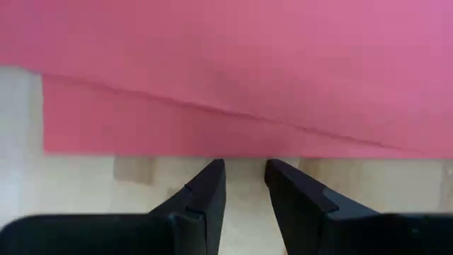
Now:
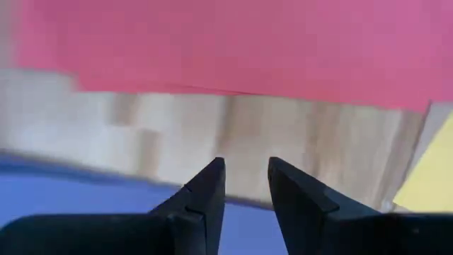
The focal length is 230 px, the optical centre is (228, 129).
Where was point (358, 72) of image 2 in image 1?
out of view
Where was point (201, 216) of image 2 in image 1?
on the gripper
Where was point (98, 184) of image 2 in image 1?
out of view
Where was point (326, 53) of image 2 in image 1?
out of view
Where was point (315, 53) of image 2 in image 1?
out of view
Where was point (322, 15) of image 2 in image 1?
out of view
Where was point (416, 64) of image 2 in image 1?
out of view
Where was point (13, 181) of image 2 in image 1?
out of view
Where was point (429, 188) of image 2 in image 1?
out of view
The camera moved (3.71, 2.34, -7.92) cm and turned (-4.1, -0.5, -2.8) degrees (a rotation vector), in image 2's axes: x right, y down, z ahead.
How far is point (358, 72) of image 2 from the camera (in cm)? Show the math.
Match in image 1: out of view, so can't triangulate
Estimated depth ≈ 16.5 cm
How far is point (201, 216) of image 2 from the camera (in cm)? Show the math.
Match in image 1: it moves with the camera, so can't triangulate
Estimated depth ≈ 5.4 cm
